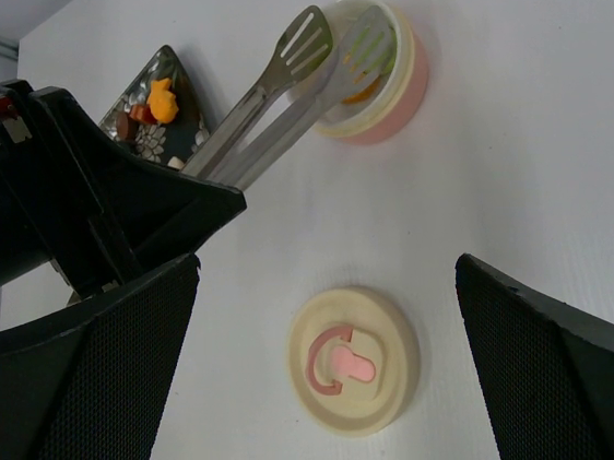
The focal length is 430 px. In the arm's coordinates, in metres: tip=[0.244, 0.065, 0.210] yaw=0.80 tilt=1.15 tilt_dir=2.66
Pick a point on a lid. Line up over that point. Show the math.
Lid: at (352, 342)
Spot straight below the gripper: (471, 273)
Error right in the picture ≈ -0.093 m
Error up in the picture ≈ -0.055 m
Picture right, in the arm's axes = (cos(yaw), sin(yaw)) = (cos(0.80), sin(0.80)) = (0.697, 0.717)
Picture up, in the arm's axes = (-sin(yaw), cos(yaw)) = (-0.717, 0.697)
Move = error right × picture right + error up × picture up = -0.093 × (0.697, 0.717) + (-0.055) × (-0.717, 0.697) = (-0.025, -0.105) m
New position = tip + move = (0.244, 0.065) + (-0.025, -0.105) = (0.219, -0.040) m
Length of the move = √((-0.025)² + (-0.105)²) = 0.108 m
Lined up already (within 0.02 m)? 0.108 ≥ 0.02, so no
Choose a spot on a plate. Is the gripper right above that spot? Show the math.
Plate: at (161, 142)
Spot straight below the gripper: (471, 273)
Error right in the picture ≈ -0.361 m
Error up in the picture ≈ 0.158 m
Picture right, in the arm's axes = (cos(yaw), sin(yaw)) = (cos(0.80), sin(0.80)) = (0.697, 0.717)
Picture up, in the arm's axes = (-sin(yaw), cos(yaw)) = (-0.717, 0.697)
Move = error right × picture right + error up × picture up = -0.361 × (0.697, 0.717) + 0.158 × (-0.717, 0.697) = (-0.365, -0.149) m
New position = tip + move = (0.244, 0.065) + (-0.365, -0.149) = (-0.121, -0.084) m
Length of the move = √((-0.365)² + (-0.149)²) = 0.394 m
Lined up (within 0.02 m)? 0.394 ≥ 0.02, so no
